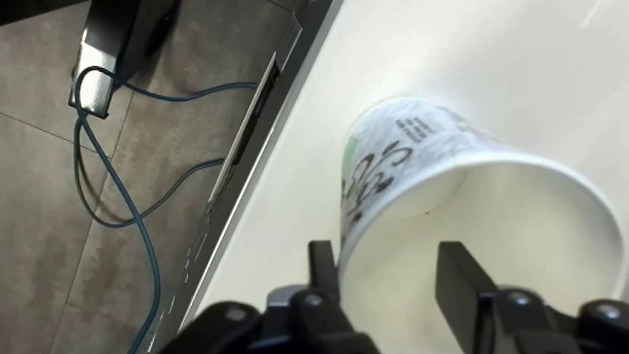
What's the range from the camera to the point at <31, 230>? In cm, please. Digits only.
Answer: 119.6
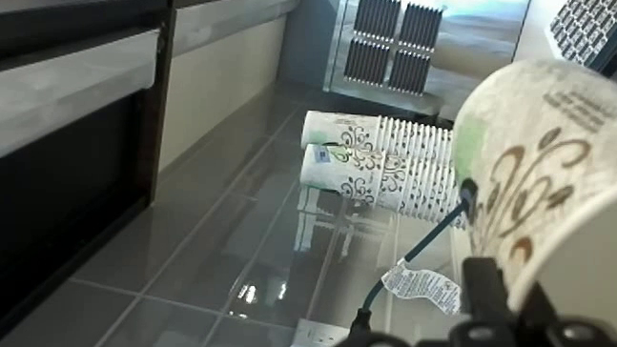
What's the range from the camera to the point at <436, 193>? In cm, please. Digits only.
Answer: 106.4
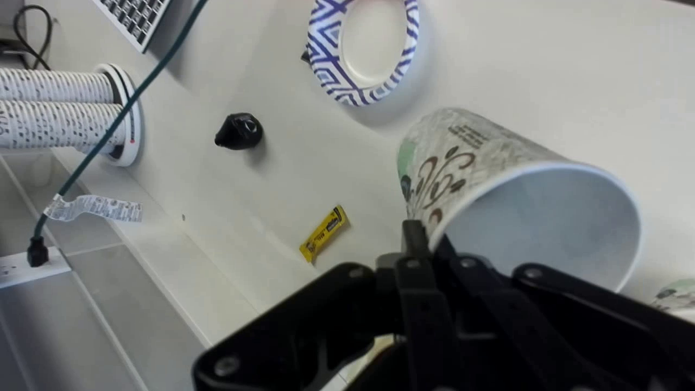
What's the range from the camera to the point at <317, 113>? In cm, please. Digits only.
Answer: 55.6
